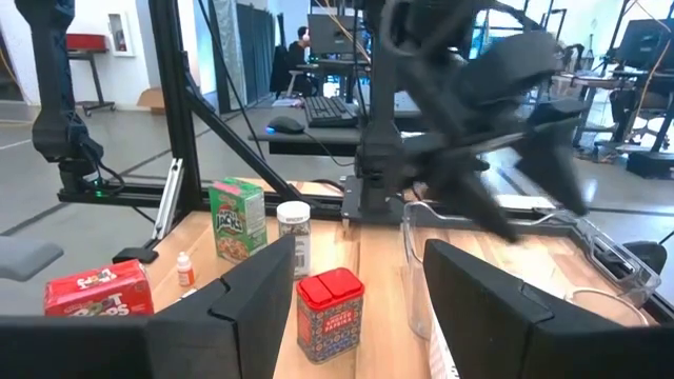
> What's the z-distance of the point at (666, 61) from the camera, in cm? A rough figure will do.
334 centimeters.
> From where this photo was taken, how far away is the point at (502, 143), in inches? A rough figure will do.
Somewhere near 11 inches.
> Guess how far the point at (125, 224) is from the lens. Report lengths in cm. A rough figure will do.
Roughly 227 centimeters from the viewpoint.
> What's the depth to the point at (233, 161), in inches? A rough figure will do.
Looks like 128 inches.
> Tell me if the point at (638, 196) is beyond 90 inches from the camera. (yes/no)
Yes.
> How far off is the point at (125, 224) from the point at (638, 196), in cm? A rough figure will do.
About 416 centimeters, straight-line.
